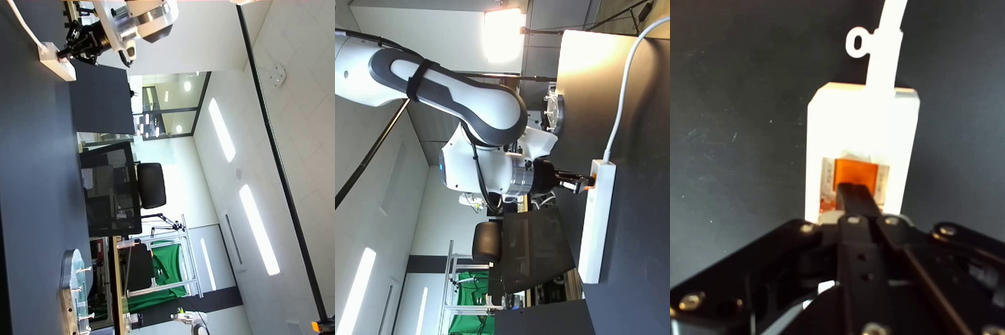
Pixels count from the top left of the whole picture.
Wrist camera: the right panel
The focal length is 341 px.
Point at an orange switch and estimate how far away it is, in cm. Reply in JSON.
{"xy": [856, 170], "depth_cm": 17.5}
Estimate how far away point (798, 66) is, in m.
0.195
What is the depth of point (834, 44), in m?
0.184
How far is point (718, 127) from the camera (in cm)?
23.2
